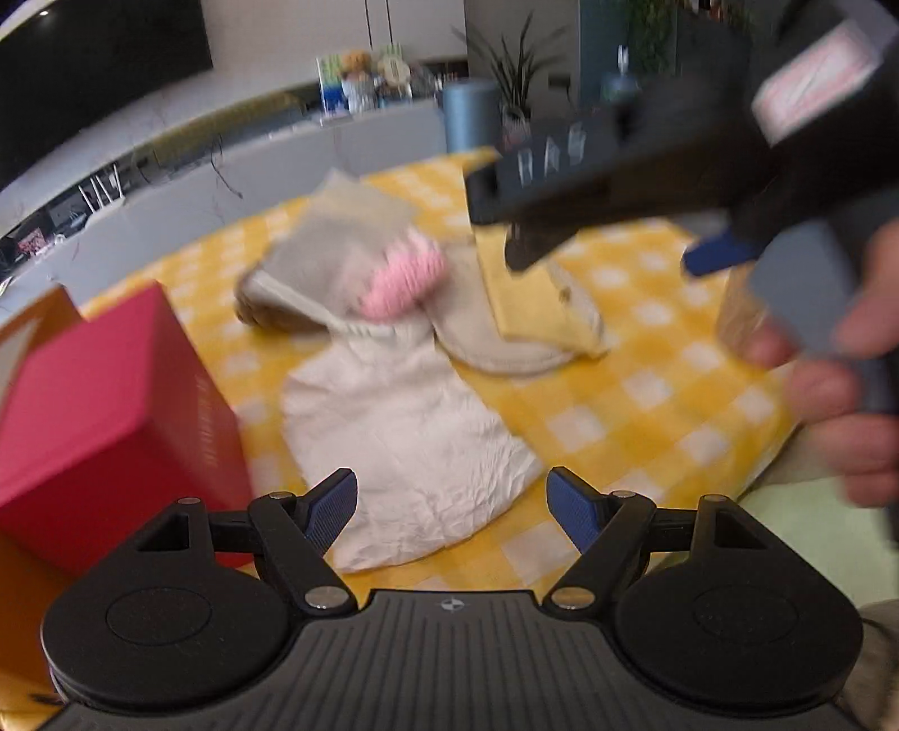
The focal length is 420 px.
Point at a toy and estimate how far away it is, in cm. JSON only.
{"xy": [401, 279], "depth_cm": 28.0}
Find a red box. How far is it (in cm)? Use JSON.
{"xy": [106, 411], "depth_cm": 11.9}
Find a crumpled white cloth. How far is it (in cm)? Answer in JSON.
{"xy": [404, 445], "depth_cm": 23.0}
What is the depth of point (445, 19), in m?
1.456
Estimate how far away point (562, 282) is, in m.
0.326
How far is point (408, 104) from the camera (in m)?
1.513
